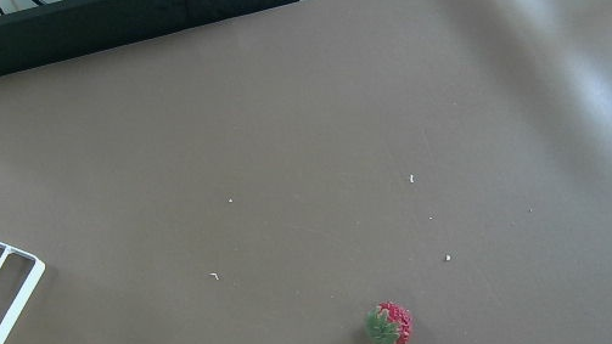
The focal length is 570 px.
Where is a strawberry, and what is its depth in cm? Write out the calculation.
Location: (388, 322)
Endpoints: (366, 324), (411, 324)
Size in pixels = 411 − 366 = 45 px
Physical size ≈ 3.0 cm
Distance from the camera = focal length × physical size ÷ size in pixels = 570 × 3.0 ÷ 45 = 38.0 cm
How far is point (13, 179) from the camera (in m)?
0.46
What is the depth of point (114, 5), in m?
0.47
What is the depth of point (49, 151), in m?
0.47
